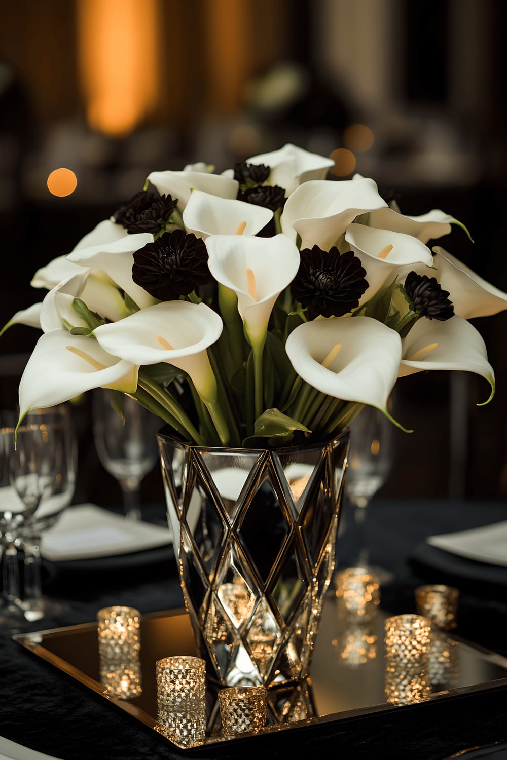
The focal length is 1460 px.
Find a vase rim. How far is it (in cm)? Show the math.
Position in the image: (251, 448)
Opposite edges: (158, 439), (345, 439)
Size in the image = 345 - 158 = 187 px
Actual size ≈ 18.2 cm
Distance from the camera = focal length · actual size / size in the image = 1460 · 18.2 / 187 = 142.1 cm
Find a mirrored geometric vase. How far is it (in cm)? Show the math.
Position in the image: (253, 551)
Opposite edges: (251, 451), (257, 683)
Size in the image = √((257 - 251)² + (683 - 451)²) = 232 px
Actual size ≈ 22.3 cm
Distance from the camera = focal length · actual size / size in the image = 1460 · 22.3 / 232 = 140.3 cm
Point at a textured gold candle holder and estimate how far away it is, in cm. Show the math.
Position in the image: (118, 632)
Opposite edges: (117, 606), (121, 659)
Size in the image = √((121 - 117)² + (659 - 606)²) = 53 px
Actual size ≈ 5.5 cm
Distance from the camera = focal length · actual size / size in the image = 1460 · 5.5 / 53 = 151.5 cm
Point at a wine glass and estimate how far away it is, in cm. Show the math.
Position in the image: (41, 492)
Opposite edges: (32, 620), (47, 409)
Size in the image = √((47 - 32)² + (620 - 409)²) = 212 px
Actual size ≈ 24.0 cm
Distance from the camera = focal length · actual size / size in the image = 1460 · 24.0 / 212 = 165.3 cm
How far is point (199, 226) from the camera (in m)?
1.32
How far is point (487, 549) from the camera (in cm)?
180.8
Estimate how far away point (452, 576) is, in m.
1.75
